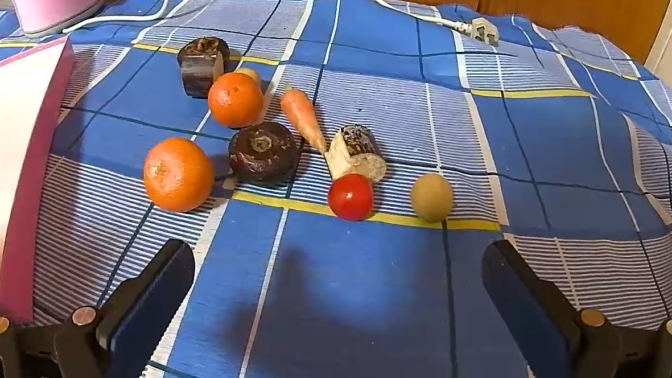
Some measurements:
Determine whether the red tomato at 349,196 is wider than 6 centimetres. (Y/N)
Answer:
N
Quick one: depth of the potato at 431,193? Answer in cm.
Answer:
19.1 centimetres
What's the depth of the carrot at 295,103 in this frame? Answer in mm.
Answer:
249 millimetres
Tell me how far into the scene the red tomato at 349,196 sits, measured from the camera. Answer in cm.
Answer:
18.4 centimetres
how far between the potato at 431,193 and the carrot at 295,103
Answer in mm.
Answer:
116 millimetres
